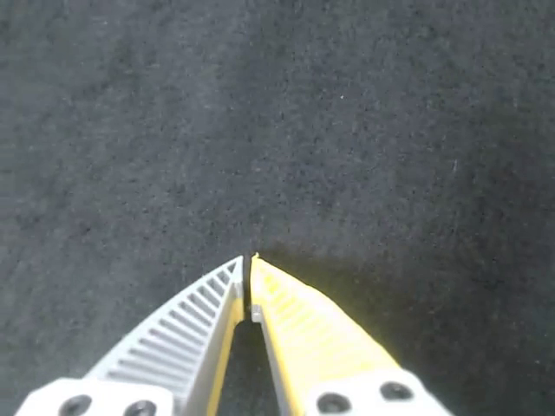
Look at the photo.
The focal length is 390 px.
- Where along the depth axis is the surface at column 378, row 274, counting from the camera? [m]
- approximately 0.136 m
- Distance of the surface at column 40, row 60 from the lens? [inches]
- approximately 5.4 in
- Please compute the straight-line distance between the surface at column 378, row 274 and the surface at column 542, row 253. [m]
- approximately 0.059 m
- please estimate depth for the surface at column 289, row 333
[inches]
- approximately 3.6 in
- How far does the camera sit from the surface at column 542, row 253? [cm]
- approximately 13.9 cm
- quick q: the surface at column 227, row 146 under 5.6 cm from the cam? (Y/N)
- N
